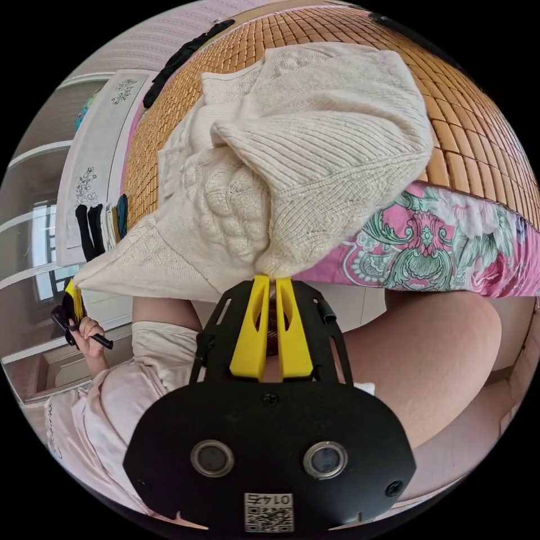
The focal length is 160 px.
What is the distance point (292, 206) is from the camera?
0.08 metres

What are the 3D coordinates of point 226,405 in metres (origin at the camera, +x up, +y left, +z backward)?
(-0.043, 0.015, -0.041)

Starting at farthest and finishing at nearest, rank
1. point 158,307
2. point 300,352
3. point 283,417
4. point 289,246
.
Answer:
point 158,307, point 289,246, point 300,352, point 283,417

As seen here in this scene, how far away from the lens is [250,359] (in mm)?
62

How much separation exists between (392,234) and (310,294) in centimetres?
8.9

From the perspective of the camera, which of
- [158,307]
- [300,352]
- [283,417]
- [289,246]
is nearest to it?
[283,417]

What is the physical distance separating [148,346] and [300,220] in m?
0.33

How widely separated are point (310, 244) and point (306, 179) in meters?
0.04

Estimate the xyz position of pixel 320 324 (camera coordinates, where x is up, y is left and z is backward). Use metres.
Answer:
(-0.025, -0.026, -0.077)

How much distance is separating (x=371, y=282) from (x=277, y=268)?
9.6cm

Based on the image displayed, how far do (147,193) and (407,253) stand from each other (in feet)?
1.66

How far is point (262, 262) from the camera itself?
0.11m

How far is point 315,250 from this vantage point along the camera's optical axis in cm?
9.6

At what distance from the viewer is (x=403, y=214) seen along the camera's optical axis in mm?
96

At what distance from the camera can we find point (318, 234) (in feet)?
0.29

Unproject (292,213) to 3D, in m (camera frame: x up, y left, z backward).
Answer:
(0.036, -0.013, -0.085)

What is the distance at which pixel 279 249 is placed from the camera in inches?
3.93

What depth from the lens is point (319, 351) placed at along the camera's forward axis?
6.5 cm

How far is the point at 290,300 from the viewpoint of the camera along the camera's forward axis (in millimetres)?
92

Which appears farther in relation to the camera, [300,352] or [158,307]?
[158,307]

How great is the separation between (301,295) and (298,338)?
0.03 meters

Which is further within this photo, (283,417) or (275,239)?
(275,239)

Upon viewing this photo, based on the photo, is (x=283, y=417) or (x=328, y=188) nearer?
(x=283, y=417)
